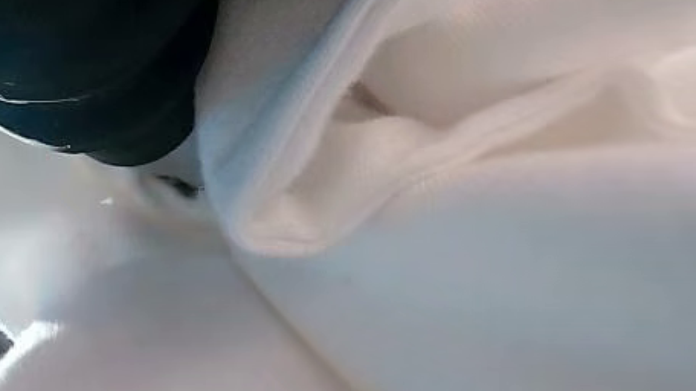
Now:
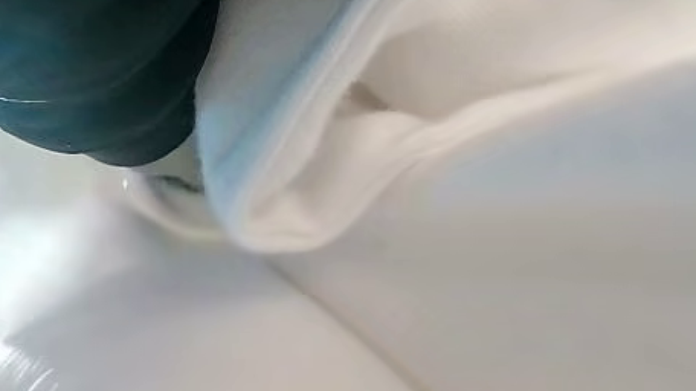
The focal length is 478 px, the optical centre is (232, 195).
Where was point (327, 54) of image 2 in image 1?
moved
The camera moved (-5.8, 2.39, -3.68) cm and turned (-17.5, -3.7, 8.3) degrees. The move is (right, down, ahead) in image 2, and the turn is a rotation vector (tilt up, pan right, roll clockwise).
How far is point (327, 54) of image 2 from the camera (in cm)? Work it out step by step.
Match in image 1: it moved, so can't triangulate
Depth by eye ≈ 6.6 cm
